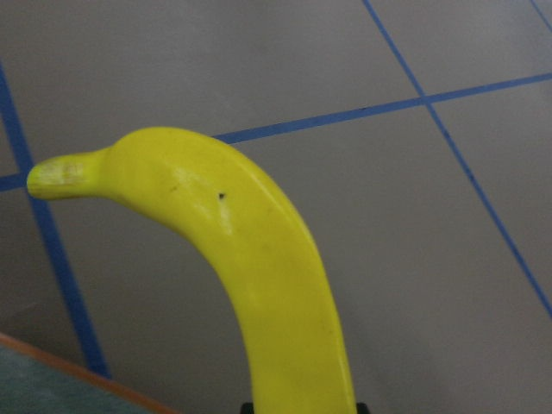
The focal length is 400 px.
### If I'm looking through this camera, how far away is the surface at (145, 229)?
277 mm.

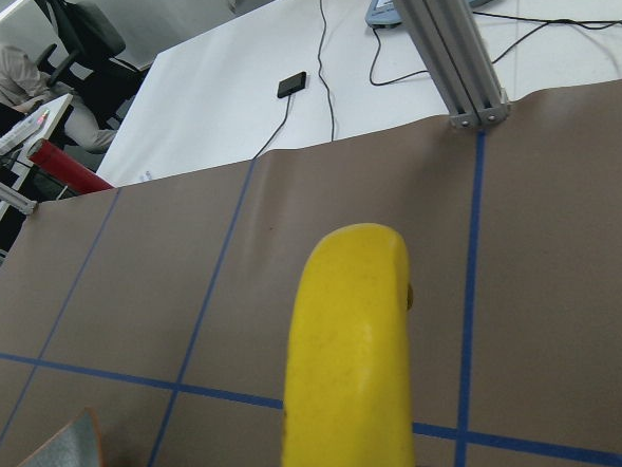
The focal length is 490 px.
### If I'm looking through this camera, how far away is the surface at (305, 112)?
1126 mm.

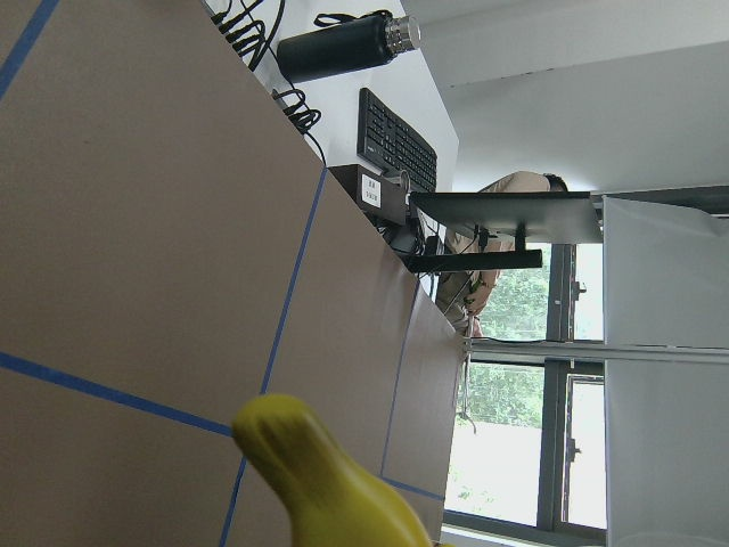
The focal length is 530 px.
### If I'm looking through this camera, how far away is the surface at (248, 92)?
630 mm.

